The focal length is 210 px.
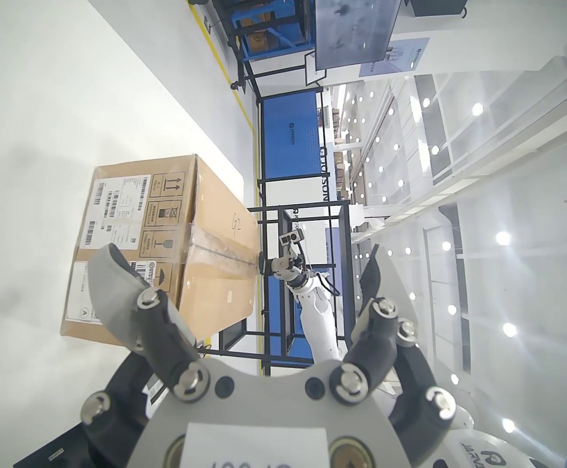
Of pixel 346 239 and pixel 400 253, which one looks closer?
pixel 346 239

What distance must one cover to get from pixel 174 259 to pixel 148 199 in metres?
0.090

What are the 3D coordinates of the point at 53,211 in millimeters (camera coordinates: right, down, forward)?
(-264, -32, 241)

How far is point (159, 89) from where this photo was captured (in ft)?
1.404

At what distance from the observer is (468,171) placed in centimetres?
370.8

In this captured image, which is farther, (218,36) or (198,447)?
(218,36)

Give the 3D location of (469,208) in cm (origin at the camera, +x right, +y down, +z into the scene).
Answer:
(410.7, -60.8, 418.1)

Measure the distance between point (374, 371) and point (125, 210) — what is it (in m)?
0.309

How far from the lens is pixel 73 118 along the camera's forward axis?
0.262 meters

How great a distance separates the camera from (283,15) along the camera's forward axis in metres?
2.227

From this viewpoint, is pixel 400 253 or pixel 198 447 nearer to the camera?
pixel 198 447

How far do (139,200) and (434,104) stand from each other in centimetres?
604.2

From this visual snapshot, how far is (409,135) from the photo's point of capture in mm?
4667

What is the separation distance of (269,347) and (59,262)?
312.4 cm

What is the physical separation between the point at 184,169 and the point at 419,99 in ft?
19.730

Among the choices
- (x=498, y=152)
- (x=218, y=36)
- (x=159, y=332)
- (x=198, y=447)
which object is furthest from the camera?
(x=498, y=152)

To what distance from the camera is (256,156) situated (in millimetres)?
3482

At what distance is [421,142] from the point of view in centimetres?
446.0

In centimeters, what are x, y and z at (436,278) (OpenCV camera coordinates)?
(377.3, 93.3, 467.4)

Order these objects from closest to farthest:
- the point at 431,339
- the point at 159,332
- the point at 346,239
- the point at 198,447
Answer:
the point at 198,447 < the point at 159,332 < the point at 346,239 < the point at 431,339

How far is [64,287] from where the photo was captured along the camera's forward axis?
0.837 feet

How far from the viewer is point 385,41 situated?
86.56 inches

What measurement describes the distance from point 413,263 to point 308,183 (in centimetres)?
381.9
